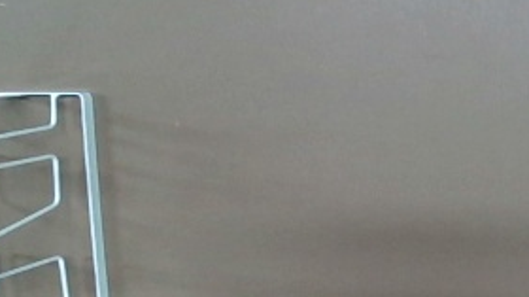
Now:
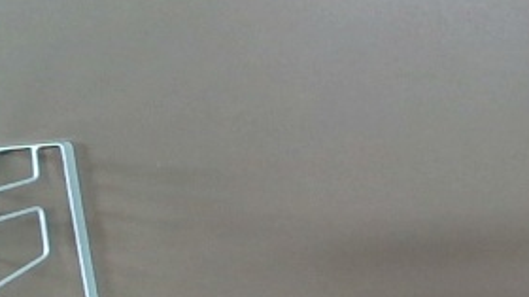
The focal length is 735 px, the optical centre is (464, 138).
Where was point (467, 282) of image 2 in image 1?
[475, 270]
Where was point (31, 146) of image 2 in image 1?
[50, 93]
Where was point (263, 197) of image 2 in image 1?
[278, 166]
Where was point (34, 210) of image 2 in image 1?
[49, 158]
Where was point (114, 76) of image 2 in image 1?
[140, 31]
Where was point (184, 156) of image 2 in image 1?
[203, 117]
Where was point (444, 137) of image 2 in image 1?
[466, 122]
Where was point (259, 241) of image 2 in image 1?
[271, 209]
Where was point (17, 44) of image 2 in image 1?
out of view
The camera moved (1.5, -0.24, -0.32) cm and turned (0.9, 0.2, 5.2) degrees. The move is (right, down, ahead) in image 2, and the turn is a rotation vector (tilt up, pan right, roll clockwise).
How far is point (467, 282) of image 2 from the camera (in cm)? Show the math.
Match in image 1: (475, 270)
Lens distortion: small
Corrected for the turn = (475, 270) rotated by (-0.9, -0.2, -5.2) degrees = (485, 280)
Shift in x = 485 − 467 = 18 px
Pixels from centre = 485 − 464 = 21 px
Depth = (focal length × move right − pixels from centre × move ahead) ÷ shift = (735 × 1.5 − 21 × (-0.32)) ÷ 18 = (1102.5 − (-6.72)) ÷ 18 = 1109.22 ÷ 18 = 61.6 cm
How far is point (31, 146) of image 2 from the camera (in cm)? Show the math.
Match in image 1: (50, 93)
Lens distortion: too large to triangulate
Estimated depth ≈ 61.4 cm
